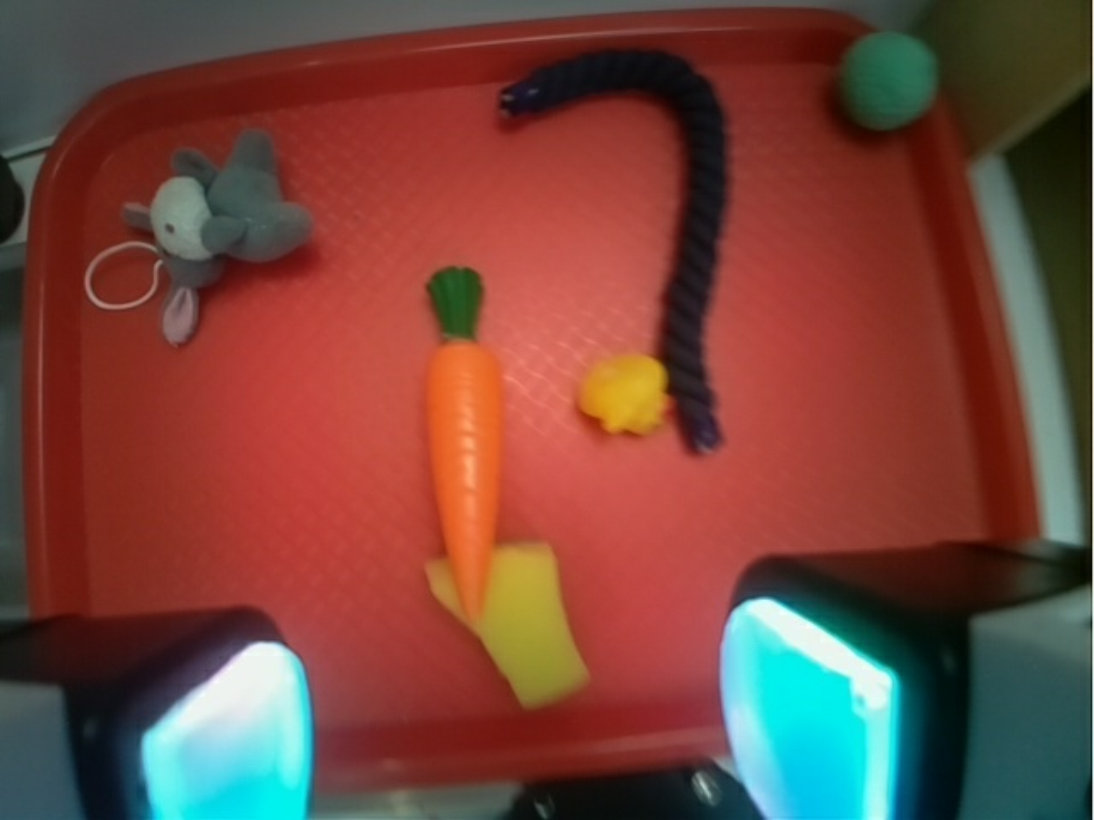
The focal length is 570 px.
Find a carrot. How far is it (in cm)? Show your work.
Position in the image: (465, 371)
Edge pixels: (464, 269), (464, 614)
Size in the image = 614 - 269 = 345 px
Actual size ~ 12.7 cm
Depth = focal length * actual size / size in the image = 570 * 12.7 / 345 = 21.0 cm
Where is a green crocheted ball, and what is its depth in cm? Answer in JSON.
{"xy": [886, 72], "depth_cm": 21.2}
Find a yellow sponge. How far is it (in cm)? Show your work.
Position in the image: (522, 627)
Edge pixels: (492, 570), (532, 707)
Size in the image = sqrt((532 - 492)**2 + (707 - 570)**2) = 143 px
Actual size ~ 4.8 cm
Depth = focal length * actual size / size in the image = 570 * 4.8 / 143 = 19.1 cm
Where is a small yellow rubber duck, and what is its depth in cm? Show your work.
Position in the image: (624, 388)
Edge pixels: (580, 391), (666, 396)
Size in the image = sqrt((666 - 580)**2 + (396 - 391)**2) = 86 px
Actual size ~ 3.1 cm
Depth = focal length * actual size / size in the image = 570 * 3.1 / 86 = 20.5 cm
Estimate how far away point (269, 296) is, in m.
0.23
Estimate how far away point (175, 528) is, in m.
0.22
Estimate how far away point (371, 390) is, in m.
0.23
